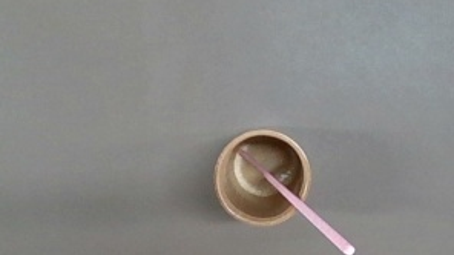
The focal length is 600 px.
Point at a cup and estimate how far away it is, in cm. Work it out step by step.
Position in the image: (246, 194)
Edge pixels: (263, 129), (263, 225)
Apparent size = 225 - 129 = 96 px
Real size ≈ 9.7 cm
Depth = focal length × real size / apparent size = 600 × 9.7 / 96 = 60.6 cm
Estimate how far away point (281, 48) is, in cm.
59.8
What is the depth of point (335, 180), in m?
0.62
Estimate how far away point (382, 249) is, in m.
0.63
